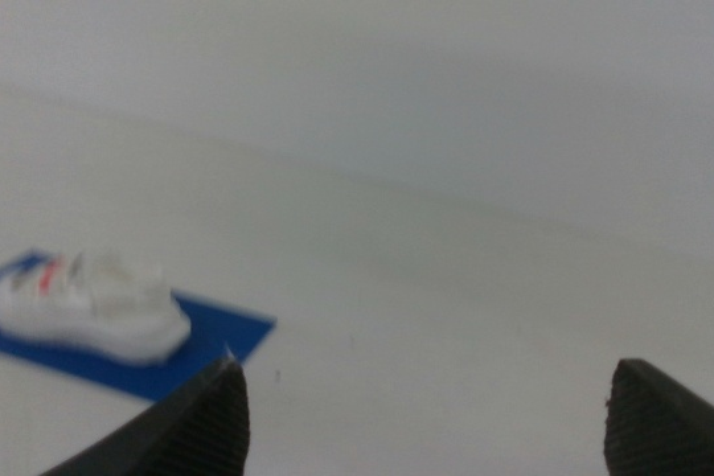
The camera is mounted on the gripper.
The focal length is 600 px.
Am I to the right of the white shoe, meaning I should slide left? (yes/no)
yes
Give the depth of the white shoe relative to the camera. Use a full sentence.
The camera's distance to the white shoe comes out to 0.351 meters.
